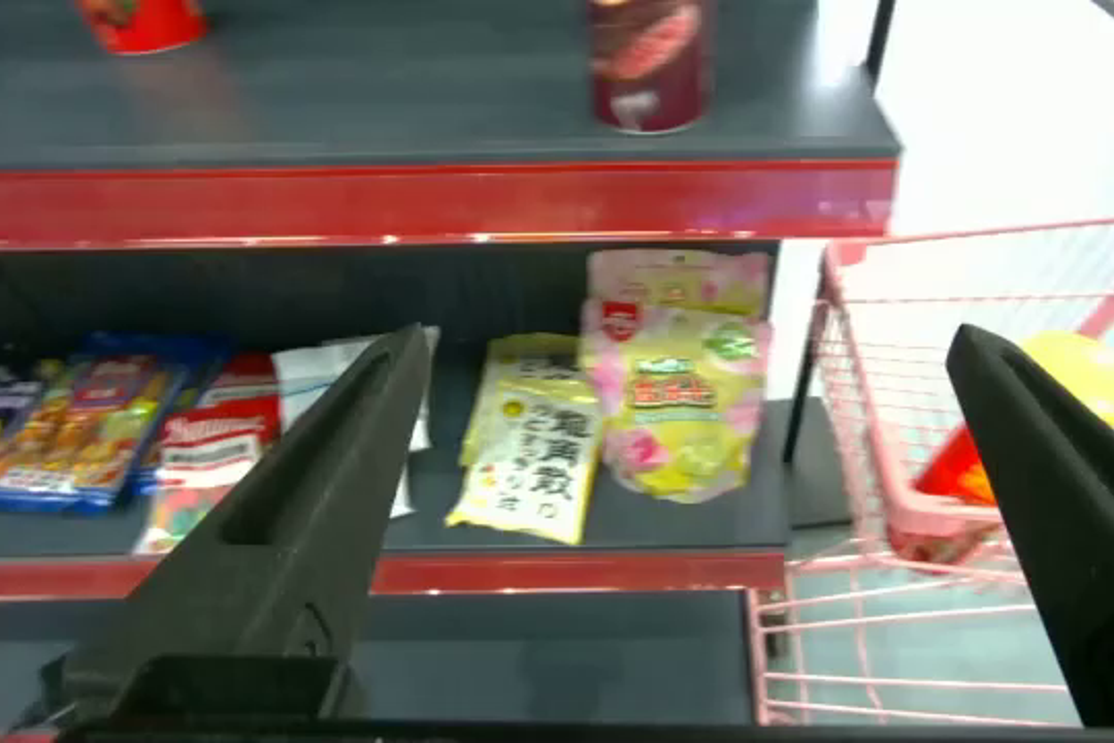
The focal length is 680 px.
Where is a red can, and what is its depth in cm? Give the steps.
Position in the image: (650, 34)
Edges: (593, 67), (708, 67)
Span in the image = 708 − 593 = 115 px
Real span ≈ 5.8 cm
Distance = focal length × real span ÷ span in the image = 680 × 5.8 ÷ 115 = 34.3 cm
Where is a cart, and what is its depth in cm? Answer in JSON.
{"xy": [898, 640], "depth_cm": 110.2}
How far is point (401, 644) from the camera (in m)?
0.974
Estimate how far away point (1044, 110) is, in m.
2.447
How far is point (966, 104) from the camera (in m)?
2.486
